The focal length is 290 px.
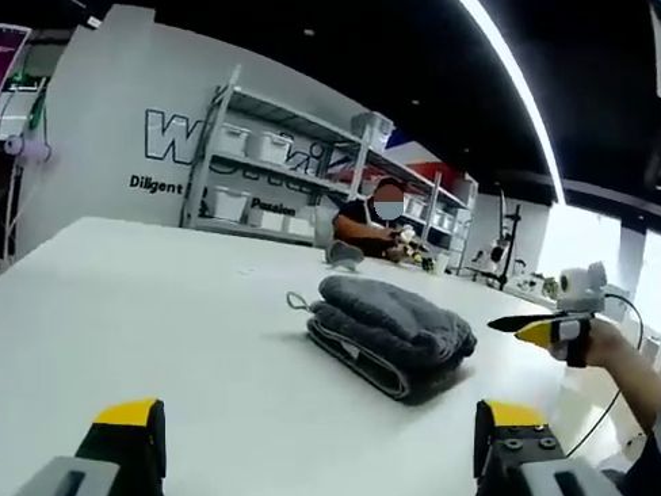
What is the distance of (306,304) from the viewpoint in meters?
0.475

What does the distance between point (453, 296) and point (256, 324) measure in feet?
2.626

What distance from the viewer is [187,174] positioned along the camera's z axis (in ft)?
7.848

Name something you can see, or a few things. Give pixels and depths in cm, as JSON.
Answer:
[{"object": "grey towel", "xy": [390, 332], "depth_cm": 26.3}, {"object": "person", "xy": [378, 217], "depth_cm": 186.0}, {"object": "white table", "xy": [109, 298], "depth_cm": 27.2}]

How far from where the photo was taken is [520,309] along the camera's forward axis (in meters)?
1.047

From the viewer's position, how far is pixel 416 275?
1.265 meters

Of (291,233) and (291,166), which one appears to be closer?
(291,233)

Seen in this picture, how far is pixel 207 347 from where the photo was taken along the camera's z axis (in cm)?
24.9

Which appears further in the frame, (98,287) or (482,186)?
(482,186)

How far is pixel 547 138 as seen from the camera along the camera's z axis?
2.469m

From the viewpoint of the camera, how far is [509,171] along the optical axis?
15.023 feet

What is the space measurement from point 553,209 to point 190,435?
6.818m

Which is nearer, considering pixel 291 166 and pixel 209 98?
pixel 209 98

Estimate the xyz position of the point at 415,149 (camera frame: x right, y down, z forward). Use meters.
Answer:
(1.388, -1.646, 4.408)

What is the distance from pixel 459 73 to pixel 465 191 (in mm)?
2847

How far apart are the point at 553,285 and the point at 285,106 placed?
4.292m

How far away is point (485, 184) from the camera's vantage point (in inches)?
217.19

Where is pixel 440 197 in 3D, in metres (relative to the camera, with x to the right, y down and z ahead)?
(1.815, -0.865, 4.441)
